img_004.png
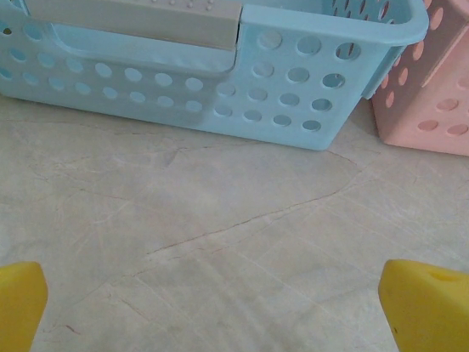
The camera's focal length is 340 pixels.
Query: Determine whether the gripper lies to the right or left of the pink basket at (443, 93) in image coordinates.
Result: left
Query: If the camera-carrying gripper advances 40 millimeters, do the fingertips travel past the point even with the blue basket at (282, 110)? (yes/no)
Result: no
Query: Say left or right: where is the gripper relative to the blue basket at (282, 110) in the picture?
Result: left
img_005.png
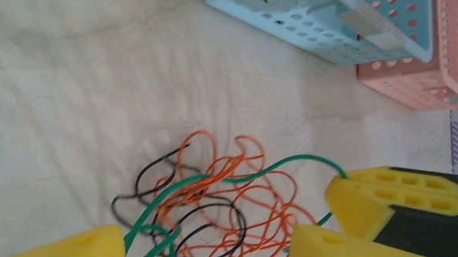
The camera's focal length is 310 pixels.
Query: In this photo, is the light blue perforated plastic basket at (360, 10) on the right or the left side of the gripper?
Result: right
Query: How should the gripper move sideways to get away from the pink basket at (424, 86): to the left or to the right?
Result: left
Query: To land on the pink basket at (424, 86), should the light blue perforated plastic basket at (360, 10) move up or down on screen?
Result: down
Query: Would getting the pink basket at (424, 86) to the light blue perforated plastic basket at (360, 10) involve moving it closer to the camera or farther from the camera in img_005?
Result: closer
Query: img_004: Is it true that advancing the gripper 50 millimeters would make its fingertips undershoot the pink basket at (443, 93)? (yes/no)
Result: yes
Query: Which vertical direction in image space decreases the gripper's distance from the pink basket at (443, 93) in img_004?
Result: up
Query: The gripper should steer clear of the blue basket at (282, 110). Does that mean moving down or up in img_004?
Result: down
